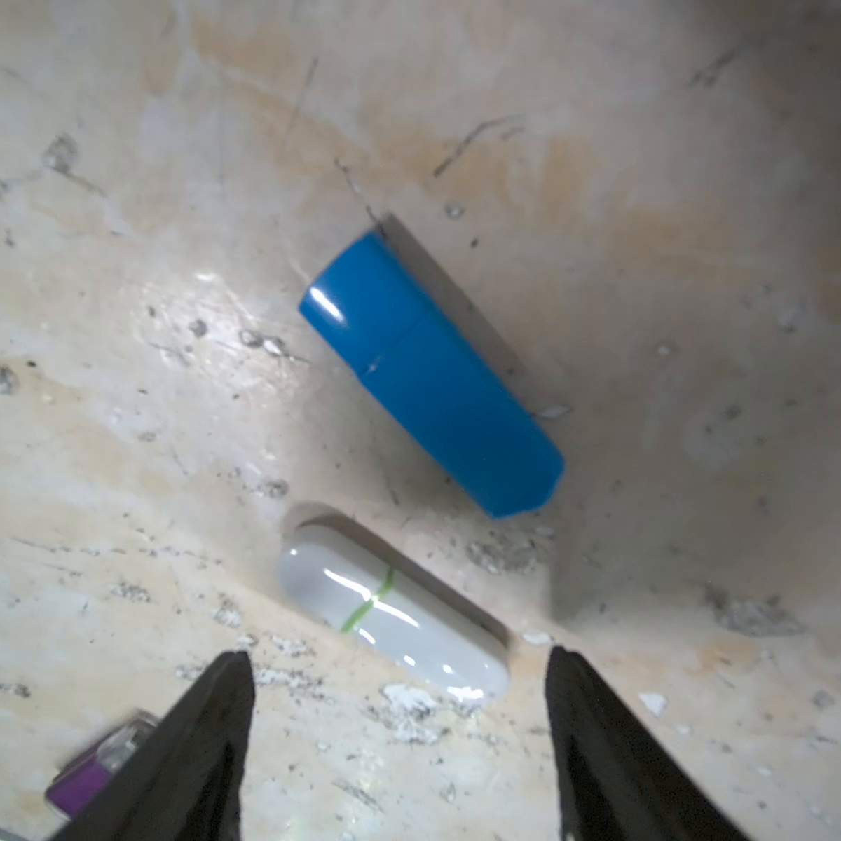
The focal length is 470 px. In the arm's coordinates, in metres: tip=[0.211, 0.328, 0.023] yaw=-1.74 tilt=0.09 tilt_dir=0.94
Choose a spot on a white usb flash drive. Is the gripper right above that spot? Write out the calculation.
White usb flash drive: at (390, 607)
Where the gripper would land: (383, 647)
Error right in the image ≈ 0.001 m
Error up in the image ≈ 0.011 m
Image right, in the arm's axes = (cos(yaw), sin(yaw)) = (cos(-1.74), sin(-1.74)) = (-0.168, -0.986)
Image up, in the arm's axes = (-sin(yaw), cos(yaw)) = (0.986, -0.168)
Move = error right * image right + error up * image up = 0.001 * (-0.168, -0.986) + 0.011 * (0.986, -0.168) = (0.011, -0.003) m
Target = tip + move = (0.211, 0.328) + (0.011, -0.003) = (0.222, 0.325) m
Distance to move = sqrt(0.011^2 + (-0.003)^2) = 0.011 m
Lined up (within 0.02 m)? 0.011 < 0.02, so yes
